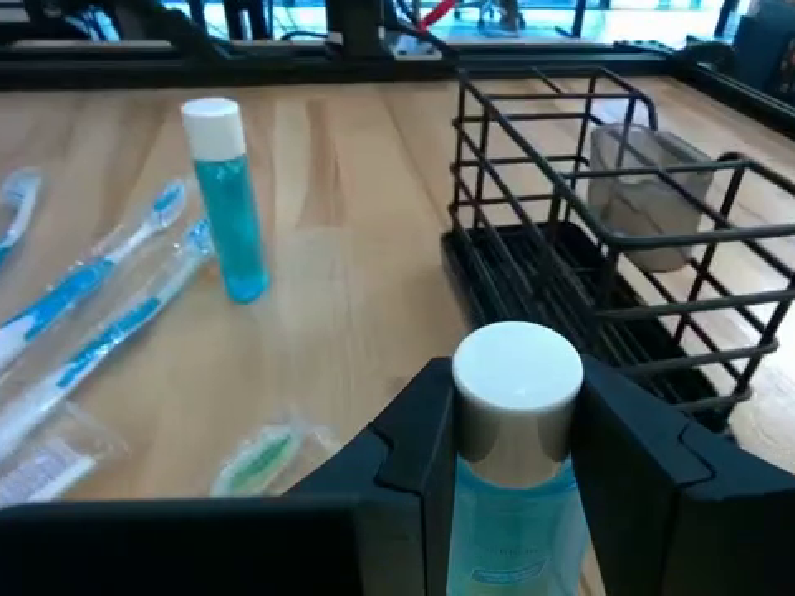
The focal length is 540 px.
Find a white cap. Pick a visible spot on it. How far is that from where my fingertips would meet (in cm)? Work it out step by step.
Where the fingertips would meet: at (521, 385), depth: about 10.9 cm
White cap: at (517, 363), depth: about 9.5 cm
Forward = object depth - fingertip depth = 9.5 - 10.9 = -1.4 cm
Right of the fingertips: about -0.2 cm
Down from the fingertips: about -0.6 cm
Total distance = sqrt(forward^2 + right^2 + down^2) = sqrt((-1.4)^2 + (-0.2)^2 + (-0.6)^2) = 1.5 cm
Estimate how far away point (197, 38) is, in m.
0.487
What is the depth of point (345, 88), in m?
0.522
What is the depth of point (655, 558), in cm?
6.7
